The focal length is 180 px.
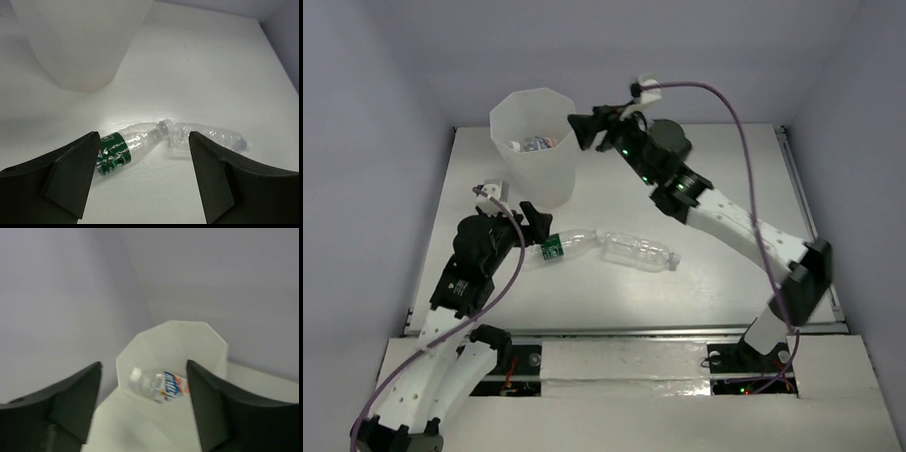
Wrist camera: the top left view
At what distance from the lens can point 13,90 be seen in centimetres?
34.4

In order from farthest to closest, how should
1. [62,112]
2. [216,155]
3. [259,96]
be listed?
[259,96]
[62,112]
[216,155]

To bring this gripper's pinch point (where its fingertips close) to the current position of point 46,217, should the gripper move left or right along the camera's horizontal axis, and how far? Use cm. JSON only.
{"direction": "left", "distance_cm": 3.8}

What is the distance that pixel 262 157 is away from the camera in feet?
1.634

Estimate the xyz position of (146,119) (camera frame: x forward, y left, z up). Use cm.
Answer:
(41.8, 1.1, -1.0)

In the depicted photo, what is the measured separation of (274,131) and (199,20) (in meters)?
0.452

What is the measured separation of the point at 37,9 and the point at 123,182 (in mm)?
296

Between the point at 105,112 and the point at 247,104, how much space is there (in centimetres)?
42.8

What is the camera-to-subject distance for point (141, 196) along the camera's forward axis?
35.1cm

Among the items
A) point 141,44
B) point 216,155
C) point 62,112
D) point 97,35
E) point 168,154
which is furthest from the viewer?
point 141,44

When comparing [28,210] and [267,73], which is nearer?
[28,210]

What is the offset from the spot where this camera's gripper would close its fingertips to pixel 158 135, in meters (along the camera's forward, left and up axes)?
(0.241, -0.023, -0.029)

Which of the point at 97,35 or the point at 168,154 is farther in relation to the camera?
the point at 168,154

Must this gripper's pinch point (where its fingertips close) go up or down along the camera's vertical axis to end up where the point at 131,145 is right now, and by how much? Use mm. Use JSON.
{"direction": "down", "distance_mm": 38}

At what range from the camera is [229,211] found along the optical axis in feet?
0.250

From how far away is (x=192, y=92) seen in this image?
50.1 centimetres

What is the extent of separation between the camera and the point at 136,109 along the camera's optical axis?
0.419 meters

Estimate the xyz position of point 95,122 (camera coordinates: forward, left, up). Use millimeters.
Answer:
(374, 114, -16)

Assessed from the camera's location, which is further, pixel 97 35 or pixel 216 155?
pixel 97 35

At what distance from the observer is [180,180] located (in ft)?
1.285

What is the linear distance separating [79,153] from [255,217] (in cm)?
9.1

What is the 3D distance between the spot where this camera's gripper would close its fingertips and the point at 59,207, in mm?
79

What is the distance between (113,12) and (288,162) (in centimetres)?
60.4

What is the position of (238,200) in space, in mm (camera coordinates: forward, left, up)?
(69, -33, -33)

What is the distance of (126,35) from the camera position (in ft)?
0.839

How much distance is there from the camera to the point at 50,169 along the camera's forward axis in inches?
3.08

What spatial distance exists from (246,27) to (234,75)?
30.0 cm
